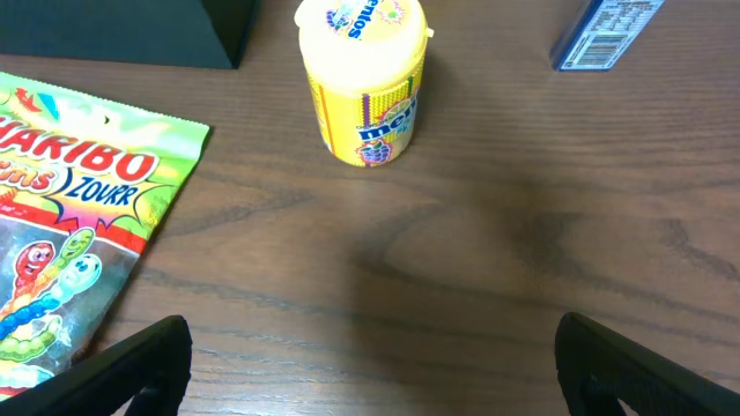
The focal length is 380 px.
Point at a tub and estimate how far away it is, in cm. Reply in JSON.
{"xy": [361, 80], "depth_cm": 15.6}
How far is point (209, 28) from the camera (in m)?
0.221
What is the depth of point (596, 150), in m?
0.231
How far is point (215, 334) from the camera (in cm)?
19.7
